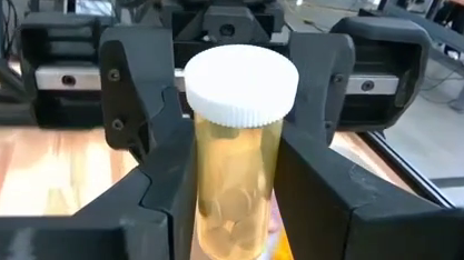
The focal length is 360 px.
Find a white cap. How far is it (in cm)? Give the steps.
Pixel: (242, 79)
Opposite edges: (185, 86), (296, 86)
Apparent size = 296 - 185 = 111 px
Physical size: about 2.4 cm
Depth = focal length * physical size / apparent size = 360 * 2.4 / 111 = 7.8 cm
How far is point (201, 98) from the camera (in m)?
0.077
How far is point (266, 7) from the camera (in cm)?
17.4
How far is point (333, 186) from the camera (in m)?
0.067
